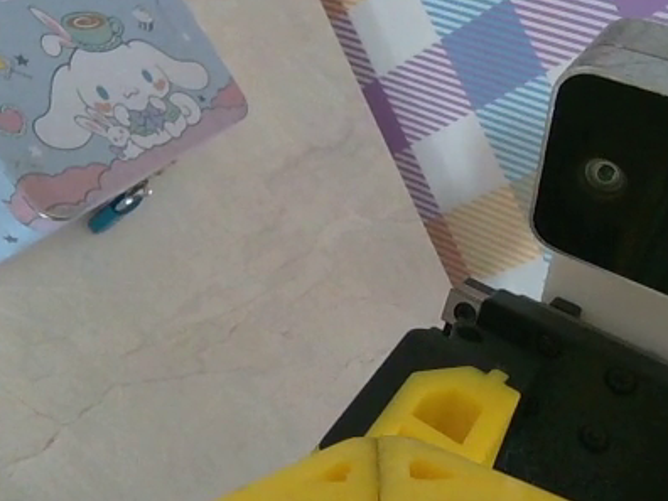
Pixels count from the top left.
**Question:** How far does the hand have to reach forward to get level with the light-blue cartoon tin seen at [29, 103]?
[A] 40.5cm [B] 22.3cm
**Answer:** [B] 22.3cm

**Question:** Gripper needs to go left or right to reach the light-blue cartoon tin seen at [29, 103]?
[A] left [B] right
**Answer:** [A] left

